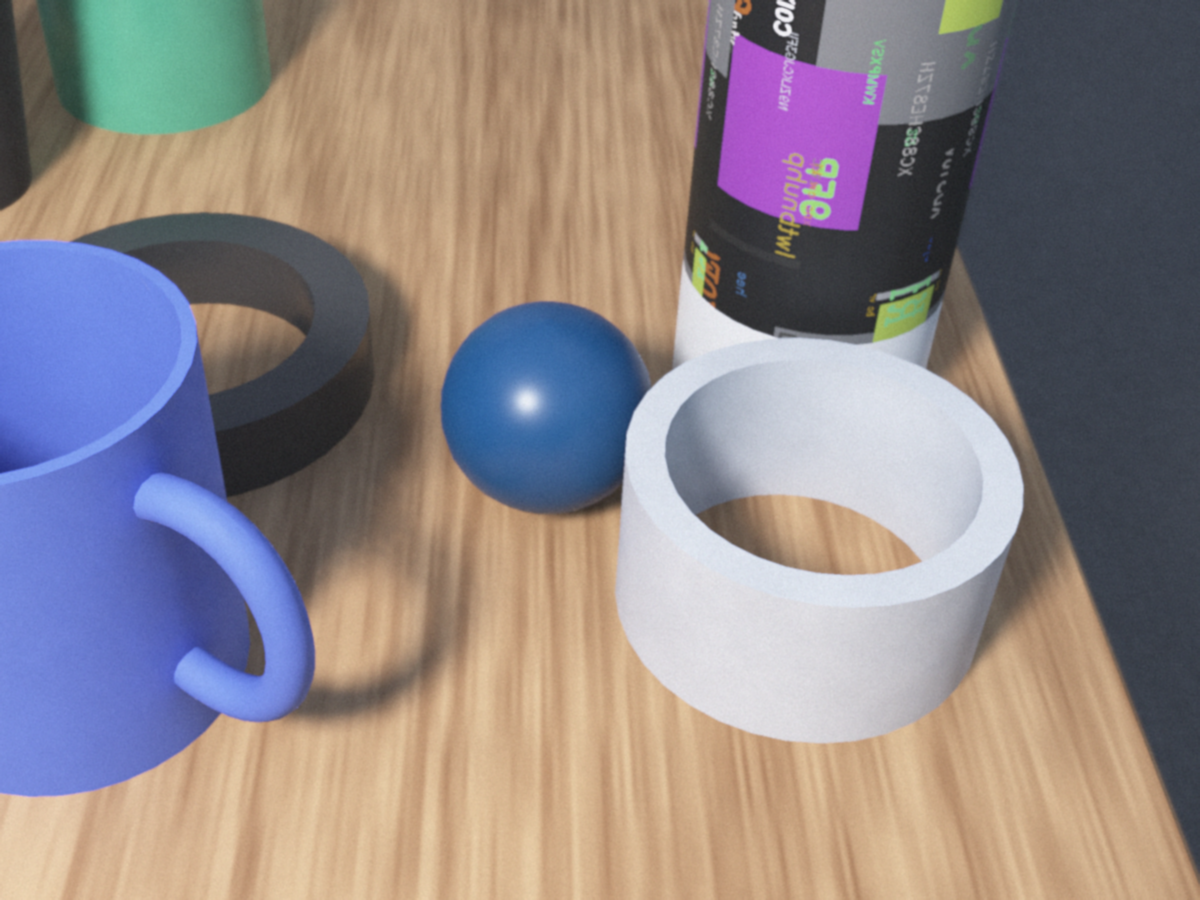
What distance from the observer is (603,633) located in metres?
0.368

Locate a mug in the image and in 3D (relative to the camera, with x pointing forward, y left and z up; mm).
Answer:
[103,543], at (285, 97, -18)

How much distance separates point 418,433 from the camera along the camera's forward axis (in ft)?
1.381

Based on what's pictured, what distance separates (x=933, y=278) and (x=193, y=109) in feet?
0.949

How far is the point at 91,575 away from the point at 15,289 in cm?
7.8

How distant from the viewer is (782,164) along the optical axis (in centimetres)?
36.3

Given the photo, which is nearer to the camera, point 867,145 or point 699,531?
point 699,531

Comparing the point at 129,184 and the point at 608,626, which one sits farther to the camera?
the point at 129,184

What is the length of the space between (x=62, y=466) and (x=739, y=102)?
0.186m

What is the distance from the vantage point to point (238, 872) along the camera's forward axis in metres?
0.313

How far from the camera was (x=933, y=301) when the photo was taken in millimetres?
403

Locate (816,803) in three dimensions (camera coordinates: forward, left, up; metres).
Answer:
(0.333, -0.049, -0.081)

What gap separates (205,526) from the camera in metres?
0.278

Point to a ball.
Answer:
(543, 406)

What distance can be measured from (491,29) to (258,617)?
0.390 m

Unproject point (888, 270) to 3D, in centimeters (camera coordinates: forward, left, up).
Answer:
(38.0, -7.5, 4.7)

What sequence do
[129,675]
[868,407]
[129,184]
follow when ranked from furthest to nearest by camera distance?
[129,184], [868,407], [129,675]

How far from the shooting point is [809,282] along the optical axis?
0.382m

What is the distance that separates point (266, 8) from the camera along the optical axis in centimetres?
61.8
